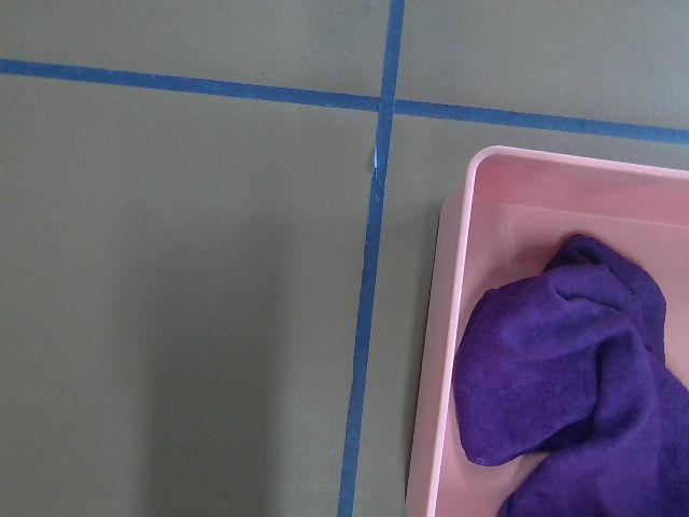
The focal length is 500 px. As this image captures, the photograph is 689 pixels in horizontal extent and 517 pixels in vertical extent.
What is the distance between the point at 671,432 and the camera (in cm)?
32.1

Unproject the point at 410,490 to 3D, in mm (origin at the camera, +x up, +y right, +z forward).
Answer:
(-149, 41, 317)

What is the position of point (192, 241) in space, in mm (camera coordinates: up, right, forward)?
(10, -105, 339)

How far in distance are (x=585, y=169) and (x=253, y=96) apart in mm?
217

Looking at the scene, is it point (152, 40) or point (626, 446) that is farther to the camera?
point (152, 40)

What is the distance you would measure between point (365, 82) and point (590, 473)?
0.972 feet

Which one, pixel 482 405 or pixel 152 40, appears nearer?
pixel 482 405

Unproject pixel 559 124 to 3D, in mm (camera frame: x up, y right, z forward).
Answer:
(92, 149, 347)

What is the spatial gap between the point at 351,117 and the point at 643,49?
211 mm

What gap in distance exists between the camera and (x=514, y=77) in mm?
347

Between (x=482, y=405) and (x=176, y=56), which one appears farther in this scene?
(x=176, y=56)

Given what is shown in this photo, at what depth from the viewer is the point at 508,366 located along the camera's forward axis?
0.314m

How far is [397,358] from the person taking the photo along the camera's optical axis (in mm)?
343

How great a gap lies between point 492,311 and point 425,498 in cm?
12.0

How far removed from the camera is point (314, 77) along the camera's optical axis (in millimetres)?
345

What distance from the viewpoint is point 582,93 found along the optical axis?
0.347 m

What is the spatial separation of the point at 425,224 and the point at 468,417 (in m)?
0.131

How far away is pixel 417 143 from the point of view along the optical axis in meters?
0.345

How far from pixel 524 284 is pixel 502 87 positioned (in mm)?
140

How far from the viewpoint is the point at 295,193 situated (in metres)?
0.342

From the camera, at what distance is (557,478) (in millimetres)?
322
